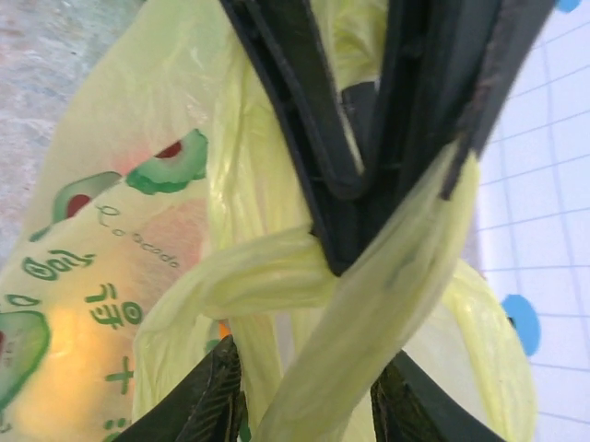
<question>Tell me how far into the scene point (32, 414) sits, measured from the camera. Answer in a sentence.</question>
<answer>The distance from the camera to point (32, 414) is 167 mm.</answer>
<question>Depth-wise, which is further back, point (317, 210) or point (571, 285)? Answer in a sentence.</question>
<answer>In this photo, of point (317, 210) and point (571, 285), the more distant one is point (571, 285).</answer>
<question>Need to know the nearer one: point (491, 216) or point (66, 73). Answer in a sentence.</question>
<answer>Out of point (491, 216) and point (66, 73), closest to the camera is point (66, 73).</answer>
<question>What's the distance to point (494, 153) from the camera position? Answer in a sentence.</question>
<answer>As far as I can tell, point (494, 153) is 613 mm from the camera.</answer>
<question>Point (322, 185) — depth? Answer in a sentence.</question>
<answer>Point (322, 185) appears at a camera distance of 61 mm.</answer>
